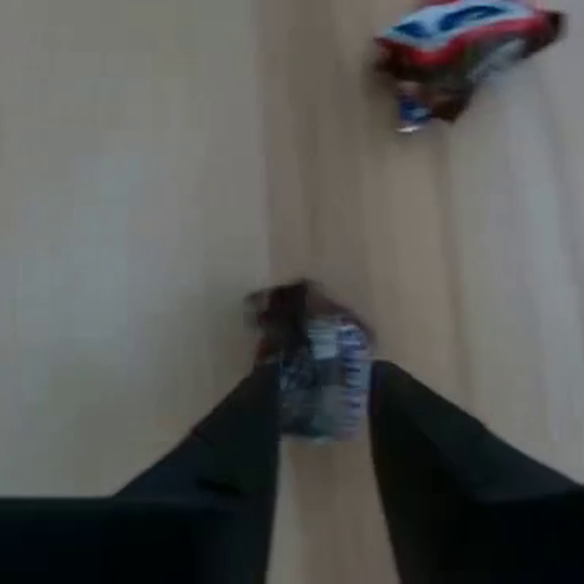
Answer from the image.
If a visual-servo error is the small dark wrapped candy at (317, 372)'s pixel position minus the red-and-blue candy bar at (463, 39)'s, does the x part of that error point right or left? left
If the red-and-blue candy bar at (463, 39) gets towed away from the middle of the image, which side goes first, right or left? right
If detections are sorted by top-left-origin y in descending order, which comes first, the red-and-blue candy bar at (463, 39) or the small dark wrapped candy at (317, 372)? the small dark wrapped candy
